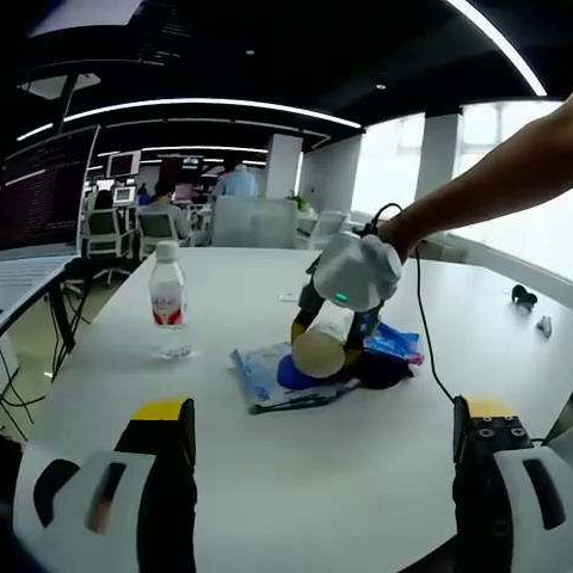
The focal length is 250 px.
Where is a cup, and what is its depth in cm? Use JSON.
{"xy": [319, 350], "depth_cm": 33.2}
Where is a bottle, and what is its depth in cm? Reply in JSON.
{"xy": [167, 301], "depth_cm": 30.1}
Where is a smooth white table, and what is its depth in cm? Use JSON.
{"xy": [269, 454], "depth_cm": 22.8}
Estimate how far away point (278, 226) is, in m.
1.285
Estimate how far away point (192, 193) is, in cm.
288.8
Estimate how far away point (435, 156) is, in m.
2.729
